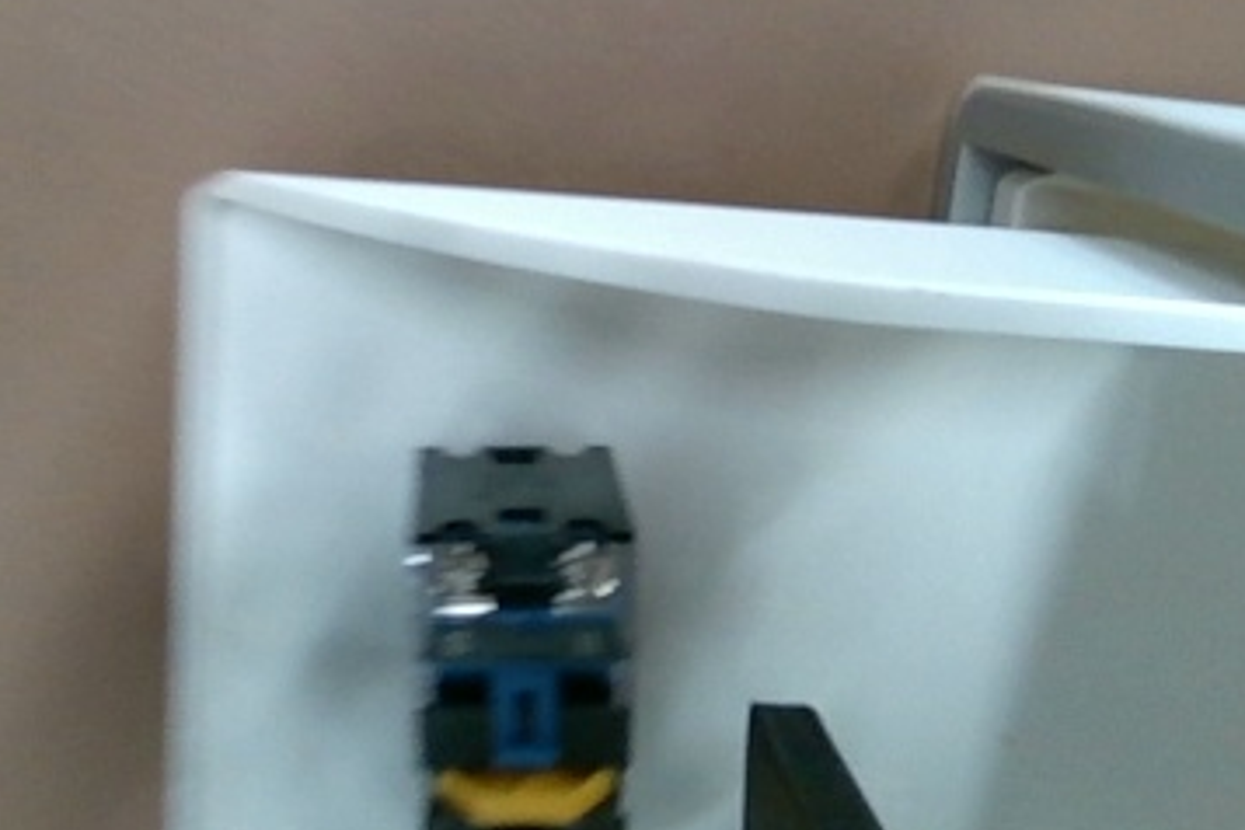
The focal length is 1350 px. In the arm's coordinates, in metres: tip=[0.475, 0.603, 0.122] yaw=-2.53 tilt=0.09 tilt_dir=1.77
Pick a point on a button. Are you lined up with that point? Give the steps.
Button: at (517, 730)
Going straight down, the gripper lands at: (395, 539)
Error right in the picture ≈ 0.019 m
Error up in the picture ≈ -0.012 m
Picture right, in the arm's axes = (cos(yaw), sin(yaw)) = (cos(-2.53), sin(-2.53)) = (-0.819, -0.574)
Picture up, in the arm's axes = (-sin(yaw), cos(yaw)) = (0.574, -0.819)
Move = error right · picture right + error up · picture up = 0.019 · (-0.819, -0.574) + (-0.012) · (0.574, -0.819) = (-0.022, -0.001) m
Goal = tip + move = (0.475, 0.603) + (-0.022, -0.001) = (0.453, 0.602) m
Distance to move = √((-0.022)² + (-0.001)²) = 0.022 m
Lined up (within 0.02 m)? 0.022 ≥ 0.02, so no
